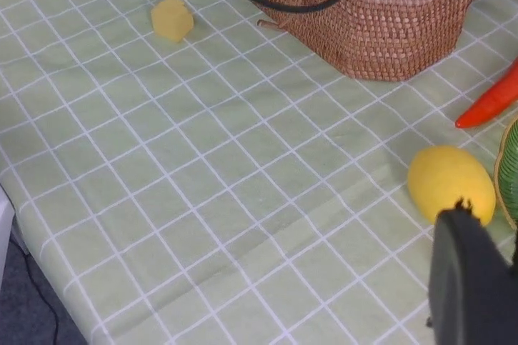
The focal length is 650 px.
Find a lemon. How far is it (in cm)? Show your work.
Location: (451, 183)
Edge pixels: (406, 183), (493, 185)
Size in pixels = sqrt((493 - 406)^2 + (185 - 183)^2) = 87 px
Real size ≈ 7.2 cm
Distance from the camera = focal length * real size / size in pixels = 650 * 7.2 / 87 = 53.8 cm
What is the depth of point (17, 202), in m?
0.617
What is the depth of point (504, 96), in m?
0.664
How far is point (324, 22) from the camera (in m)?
0.693
